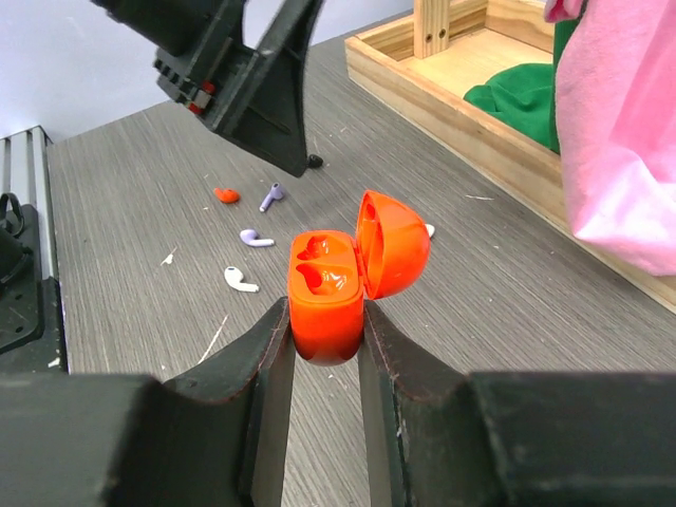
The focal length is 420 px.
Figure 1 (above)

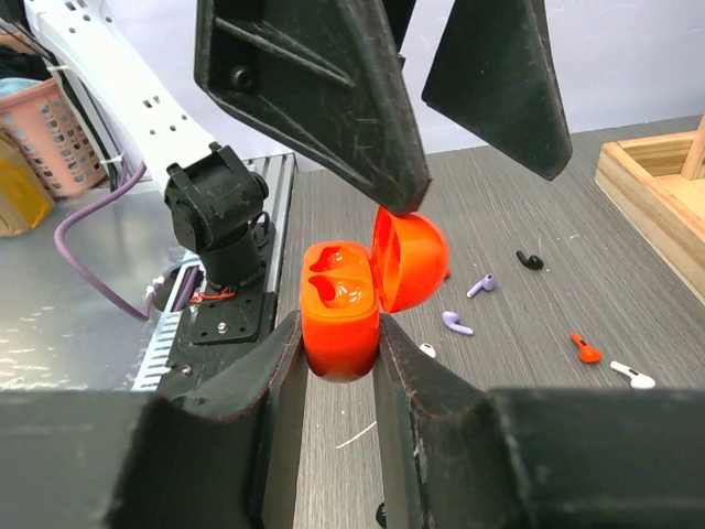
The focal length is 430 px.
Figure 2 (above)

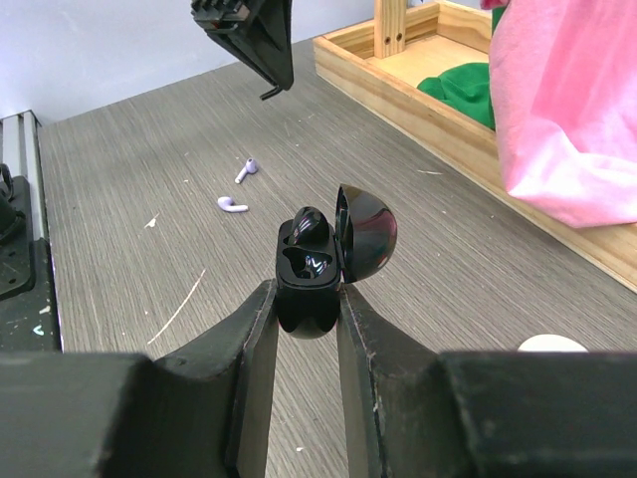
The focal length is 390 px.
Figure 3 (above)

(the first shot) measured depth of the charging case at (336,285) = 11.1 cm
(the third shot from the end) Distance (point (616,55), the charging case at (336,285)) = 17.5 cm
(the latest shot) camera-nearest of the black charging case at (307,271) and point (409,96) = The black charging case at (307,271)
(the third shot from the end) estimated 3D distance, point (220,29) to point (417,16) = 39.1 cm
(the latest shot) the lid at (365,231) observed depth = 11.7 cm
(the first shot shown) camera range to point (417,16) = 52.5 cm
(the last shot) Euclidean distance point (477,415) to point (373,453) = 4.1 cm
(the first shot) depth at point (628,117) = 25.8 cm
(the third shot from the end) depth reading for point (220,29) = 22.5 cm
